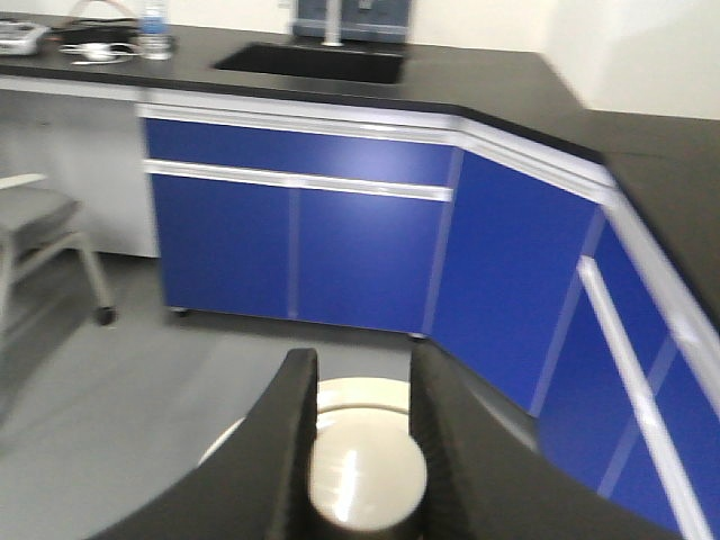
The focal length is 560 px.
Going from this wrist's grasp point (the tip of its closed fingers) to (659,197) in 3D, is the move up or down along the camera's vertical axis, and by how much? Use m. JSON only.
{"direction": "up", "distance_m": 0.109}

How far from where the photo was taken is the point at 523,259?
1.230 metres

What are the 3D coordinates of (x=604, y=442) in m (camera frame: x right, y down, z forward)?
(0.396, 0.312, 0.903)

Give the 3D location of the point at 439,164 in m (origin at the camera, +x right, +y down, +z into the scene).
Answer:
(0.193, -0.204, 1.338)

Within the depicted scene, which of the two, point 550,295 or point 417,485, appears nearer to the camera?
point 417,485

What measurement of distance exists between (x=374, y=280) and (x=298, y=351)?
1.422 m

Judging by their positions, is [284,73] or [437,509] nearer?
[437,509]

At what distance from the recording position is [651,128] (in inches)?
45.79

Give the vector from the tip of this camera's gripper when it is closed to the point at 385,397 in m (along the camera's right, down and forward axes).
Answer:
(0.007, 0.008, 0.022)

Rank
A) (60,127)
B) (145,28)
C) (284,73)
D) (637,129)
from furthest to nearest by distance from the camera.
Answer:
(60,127) → (284,73) → (145,28) → (637,129)

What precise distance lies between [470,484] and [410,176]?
4.313ft

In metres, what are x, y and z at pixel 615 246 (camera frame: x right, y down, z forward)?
(0.436, -0.004, 0.950)

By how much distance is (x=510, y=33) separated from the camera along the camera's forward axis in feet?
6.063

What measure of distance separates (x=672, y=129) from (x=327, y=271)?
0.882 m

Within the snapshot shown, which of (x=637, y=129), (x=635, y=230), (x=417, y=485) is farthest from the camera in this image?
(x=637, y=129)

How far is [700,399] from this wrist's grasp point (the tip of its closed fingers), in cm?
65.6

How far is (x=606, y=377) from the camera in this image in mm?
922

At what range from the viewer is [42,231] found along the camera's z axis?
1.387 metres

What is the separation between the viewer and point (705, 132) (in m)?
1.164

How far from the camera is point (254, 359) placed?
1602 millimetres

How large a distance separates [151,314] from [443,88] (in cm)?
112.8

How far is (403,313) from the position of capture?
1581 mm

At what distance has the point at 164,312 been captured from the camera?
5.846 feet

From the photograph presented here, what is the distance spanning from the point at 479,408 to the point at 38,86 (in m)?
1.570

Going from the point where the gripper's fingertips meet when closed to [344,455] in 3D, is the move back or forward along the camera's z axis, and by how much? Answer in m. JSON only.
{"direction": "back", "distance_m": 0.020}

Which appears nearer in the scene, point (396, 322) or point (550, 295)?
point (550, 295)

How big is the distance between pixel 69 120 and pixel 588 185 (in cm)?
158.2
